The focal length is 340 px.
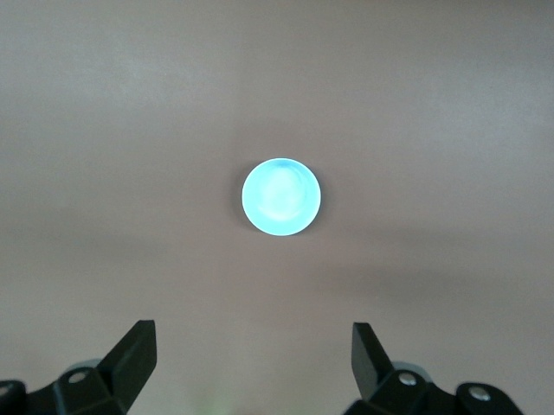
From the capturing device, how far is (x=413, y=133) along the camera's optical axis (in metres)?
0.525

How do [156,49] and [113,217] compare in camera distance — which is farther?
[113,217]

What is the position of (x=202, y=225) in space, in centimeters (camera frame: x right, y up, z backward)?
(-12.8, -2.7, -55.7)

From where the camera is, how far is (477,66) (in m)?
0.505

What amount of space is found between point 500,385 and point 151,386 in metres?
0.636

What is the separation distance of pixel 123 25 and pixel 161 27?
5.8cm

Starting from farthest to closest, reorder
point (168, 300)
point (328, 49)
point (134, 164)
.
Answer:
1. point (168, 300)
2. point (134, 164)
3. point (328, 49)

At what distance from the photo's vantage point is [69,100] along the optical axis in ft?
1.709

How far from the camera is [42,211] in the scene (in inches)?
21.83

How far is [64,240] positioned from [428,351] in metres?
0.663

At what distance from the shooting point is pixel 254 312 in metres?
0.585

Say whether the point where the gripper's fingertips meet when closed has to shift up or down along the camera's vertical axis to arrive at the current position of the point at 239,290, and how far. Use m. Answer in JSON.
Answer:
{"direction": "down", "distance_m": 0.080}

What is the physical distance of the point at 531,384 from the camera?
59.9 centimetres

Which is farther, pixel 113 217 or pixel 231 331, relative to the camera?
pixel 231 331

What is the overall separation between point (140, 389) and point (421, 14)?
1.883 ft

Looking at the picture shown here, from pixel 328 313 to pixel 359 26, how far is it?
465mm

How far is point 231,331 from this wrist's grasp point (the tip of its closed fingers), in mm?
463

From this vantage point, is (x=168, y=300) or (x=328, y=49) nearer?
(x=328, y=49)

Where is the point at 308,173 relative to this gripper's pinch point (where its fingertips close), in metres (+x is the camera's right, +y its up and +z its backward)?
(0.056, 0.114, -0.354)

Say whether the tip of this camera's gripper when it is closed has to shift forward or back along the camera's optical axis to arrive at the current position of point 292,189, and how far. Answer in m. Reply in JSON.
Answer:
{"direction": "forward", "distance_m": 0.376}

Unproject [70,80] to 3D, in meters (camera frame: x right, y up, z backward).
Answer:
(-0.324, 0.199, -0.515)

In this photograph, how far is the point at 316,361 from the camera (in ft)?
1.977

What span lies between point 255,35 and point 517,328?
65.6 cm

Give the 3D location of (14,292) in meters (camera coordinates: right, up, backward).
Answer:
(-0.464, -0.147, -0.582)

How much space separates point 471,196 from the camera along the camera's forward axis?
54.2 cm

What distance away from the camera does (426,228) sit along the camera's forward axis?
553mm

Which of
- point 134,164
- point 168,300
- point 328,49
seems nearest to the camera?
point 328,49
